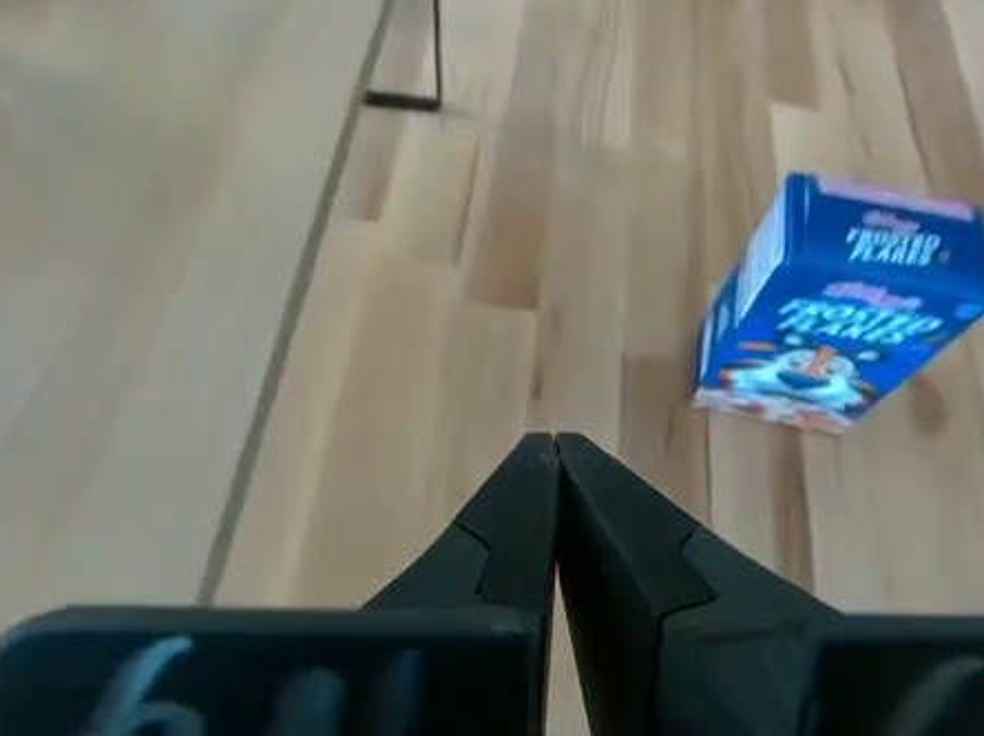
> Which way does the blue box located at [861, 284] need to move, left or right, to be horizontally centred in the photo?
left
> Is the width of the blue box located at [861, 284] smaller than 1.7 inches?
No
